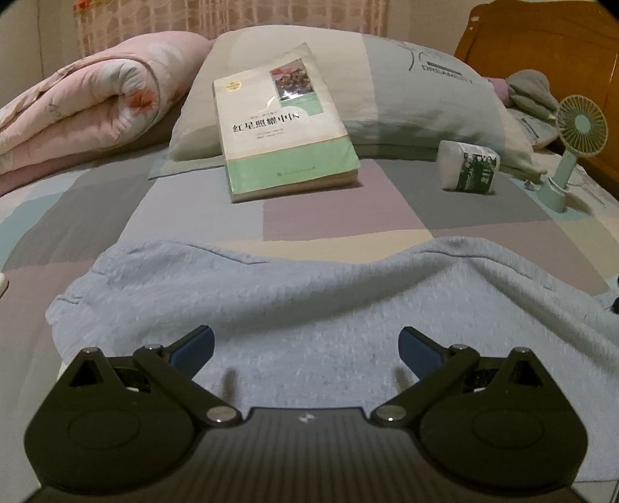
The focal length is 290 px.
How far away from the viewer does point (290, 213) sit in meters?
0.314

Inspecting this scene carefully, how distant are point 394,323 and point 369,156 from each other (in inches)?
12.32

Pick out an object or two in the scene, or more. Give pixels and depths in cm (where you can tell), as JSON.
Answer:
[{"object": "pillow", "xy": [406, 89], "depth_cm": 38.3}, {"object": "rolled pink quilt", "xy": [89, 105], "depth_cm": 41.5}, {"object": "mint desk fan", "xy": [573, 143]}, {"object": "book", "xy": [282, 124], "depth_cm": 36.0}, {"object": "patchwork bedsheet", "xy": [341, 217], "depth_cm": 30.7}, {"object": "small green-and-white packet", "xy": [470, 172], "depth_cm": 32.8}]

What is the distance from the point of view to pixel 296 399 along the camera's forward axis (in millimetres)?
161

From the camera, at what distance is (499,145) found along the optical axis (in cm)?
38.5

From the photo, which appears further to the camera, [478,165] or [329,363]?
[478,165]

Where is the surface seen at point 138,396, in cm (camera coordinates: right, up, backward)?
(-4.4, -3.5, -6.1)

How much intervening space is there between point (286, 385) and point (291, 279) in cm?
7.1

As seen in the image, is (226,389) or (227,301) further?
(227,301)

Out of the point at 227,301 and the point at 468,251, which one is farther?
the point at 468,251

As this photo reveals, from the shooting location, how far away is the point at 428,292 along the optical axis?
22.3 cm

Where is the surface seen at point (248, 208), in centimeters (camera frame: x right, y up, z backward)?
(-6.4, 6.0, -32.2)

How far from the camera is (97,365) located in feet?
0.232

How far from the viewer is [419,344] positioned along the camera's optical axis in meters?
0.115

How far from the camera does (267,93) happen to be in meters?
0.373

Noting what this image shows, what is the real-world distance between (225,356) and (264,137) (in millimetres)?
284

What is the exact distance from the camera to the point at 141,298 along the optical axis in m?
0.187

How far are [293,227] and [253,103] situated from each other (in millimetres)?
217
